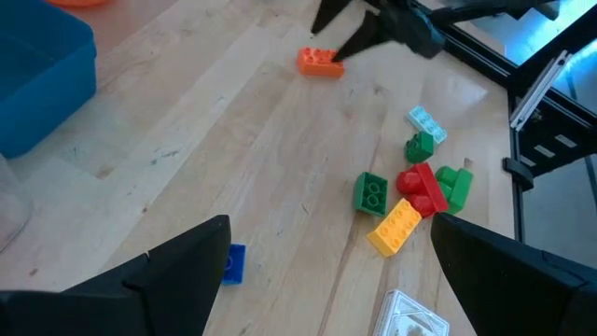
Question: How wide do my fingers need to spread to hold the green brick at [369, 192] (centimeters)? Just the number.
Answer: 3.6

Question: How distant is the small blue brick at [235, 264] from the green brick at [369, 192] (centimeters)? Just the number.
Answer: 16.6

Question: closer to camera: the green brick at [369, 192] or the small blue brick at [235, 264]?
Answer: small blue brick

